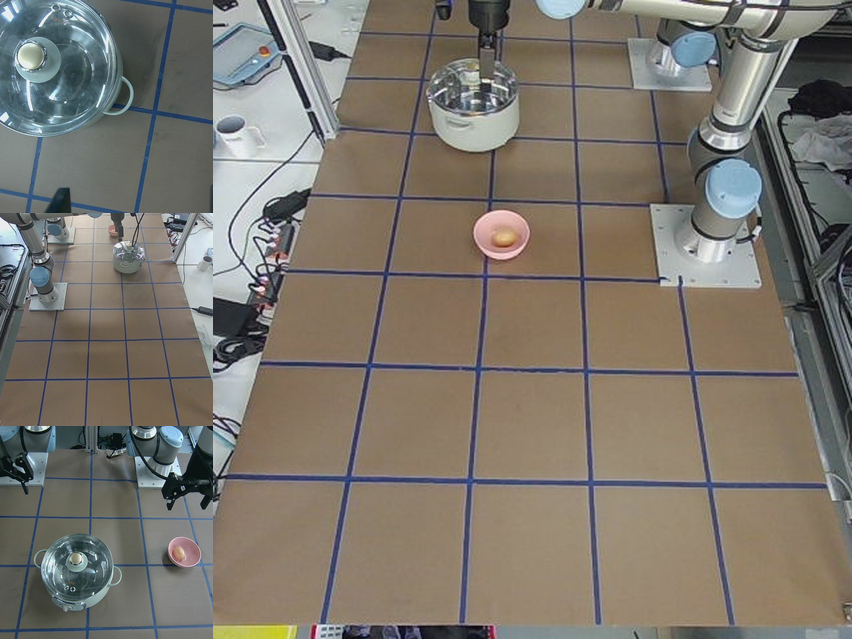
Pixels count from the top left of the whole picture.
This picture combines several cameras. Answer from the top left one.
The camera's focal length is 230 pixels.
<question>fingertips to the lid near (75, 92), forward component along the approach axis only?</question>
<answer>Approx. 30.0cm.</answer>
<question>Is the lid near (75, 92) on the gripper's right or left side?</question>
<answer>Left!</answer>
